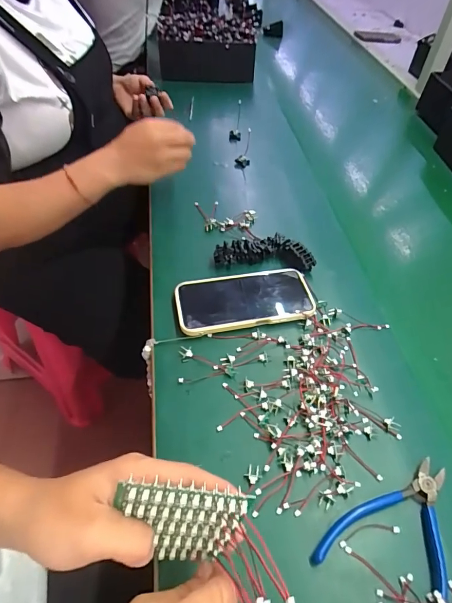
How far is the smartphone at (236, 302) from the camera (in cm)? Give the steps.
Opposite edges: (175, 310), (310, 289)
True size parallel to the image plane ≈ 17.2 cm
Size in the image = √((310 − 175)² + (310 − 289)²) = 137 px
Focal length ≈ 380 px
Depth = focal length × true size / size in the image = 380 × 17.2 / 137 = 47.7 cm
